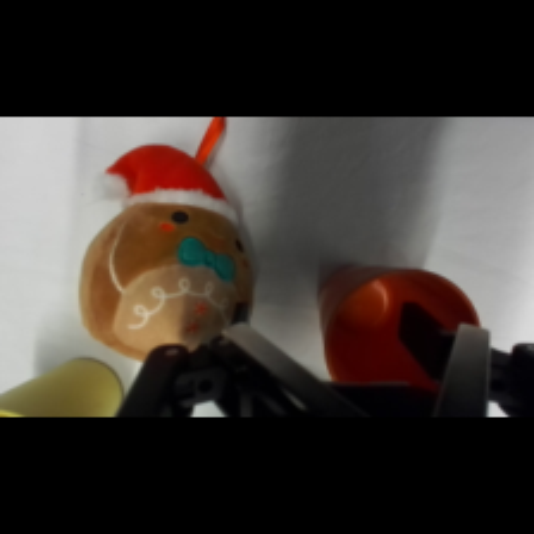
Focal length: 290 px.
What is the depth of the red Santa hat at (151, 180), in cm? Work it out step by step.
Physical size ~ 5.3 cm
Endpoints: (111, 186), (207, 173)
Apparent size = sqrt((207 - 111)**2 + (186 - 173)**2) = 97 px
Depth = focal length * physical size / apparent size = 290 * 5.3 / 97 = 15.8 cm
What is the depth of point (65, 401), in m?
0.18
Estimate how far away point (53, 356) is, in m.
0.23
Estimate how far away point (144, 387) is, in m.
0.09
